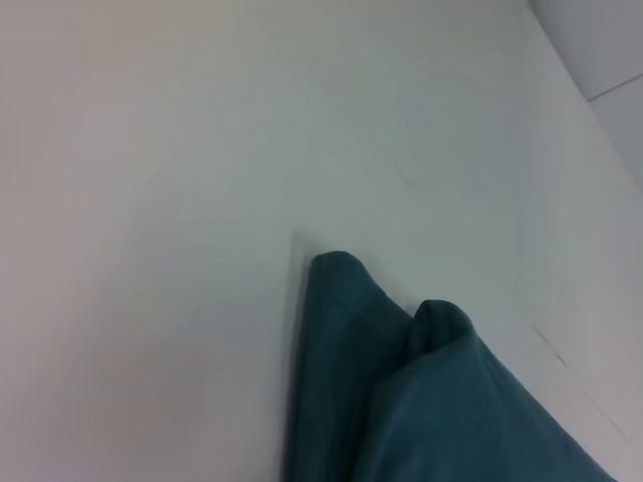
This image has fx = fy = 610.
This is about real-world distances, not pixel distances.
(1) How far do you reckon pixel (271,70) is from pixel (141,134)?
Solution: Roughly 3.7in
(2) Let me know the depth of pixel (42,149).
Solution: Roughly 6.6in
(3) Depth estimate for pixel (496,60), please.
Solution: Roughly 23.2in
(4) Pixel (62,141) vs pixel (256,225): is the first one farther from the camera?
Solution: No
